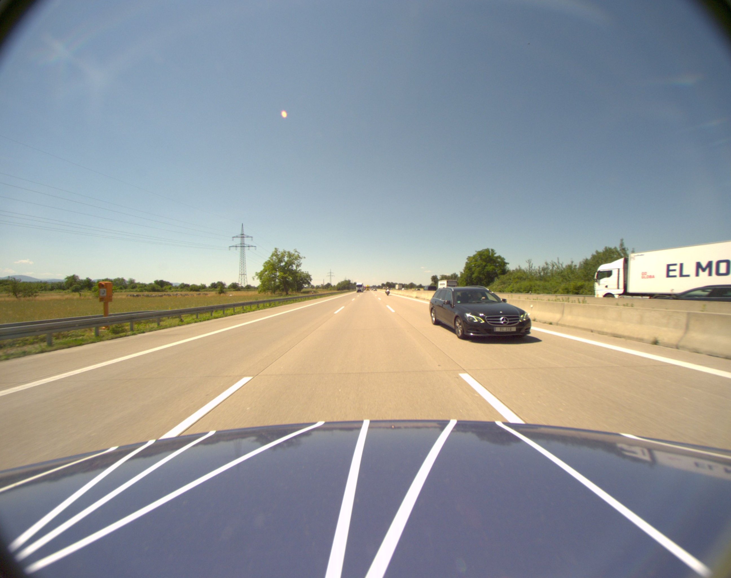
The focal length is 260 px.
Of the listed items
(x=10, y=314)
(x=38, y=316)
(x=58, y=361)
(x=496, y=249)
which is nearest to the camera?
(x=58, y=361)

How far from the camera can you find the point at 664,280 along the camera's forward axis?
16626 millimetres

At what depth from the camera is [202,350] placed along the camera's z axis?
7.44m

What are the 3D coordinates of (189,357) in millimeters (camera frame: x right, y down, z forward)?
(-4650, 1710, 6725)

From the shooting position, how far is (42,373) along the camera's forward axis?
569 cm

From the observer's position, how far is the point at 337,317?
1451 centimetres

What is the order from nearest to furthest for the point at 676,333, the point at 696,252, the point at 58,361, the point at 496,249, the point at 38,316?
the point at 676,333 → the point at 58,361 → the point at 696,252 → the point at 38,316 → the point at 496,249

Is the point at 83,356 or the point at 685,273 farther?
the point at 685,273

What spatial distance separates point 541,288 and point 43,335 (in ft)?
185

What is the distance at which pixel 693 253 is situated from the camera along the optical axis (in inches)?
596

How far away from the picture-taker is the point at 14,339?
22.8ft

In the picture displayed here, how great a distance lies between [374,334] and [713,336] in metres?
7.82

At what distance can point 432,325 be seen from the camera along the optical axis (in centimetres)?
1061

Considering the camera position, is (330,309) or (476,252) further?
(476,252)

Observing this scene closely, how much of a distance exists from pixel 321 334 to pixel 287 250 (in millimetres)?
57709

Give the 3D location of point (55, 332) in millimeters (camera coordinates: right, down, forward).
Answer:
(-9559, 1239, 7884)

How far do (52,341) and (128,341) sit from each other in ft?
5.88

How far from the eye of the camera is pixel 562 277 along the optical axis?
4525 cm

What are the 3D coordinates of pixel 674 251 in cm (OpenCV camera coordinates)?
(1932, -252, 1614)

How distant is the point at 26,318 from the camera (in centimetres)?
1912

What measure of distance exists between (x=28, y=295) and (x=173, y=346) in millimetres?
69463

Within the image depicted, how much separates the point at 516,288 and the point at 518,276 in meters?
5.87

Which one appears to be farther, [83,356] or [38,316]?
[38,316]
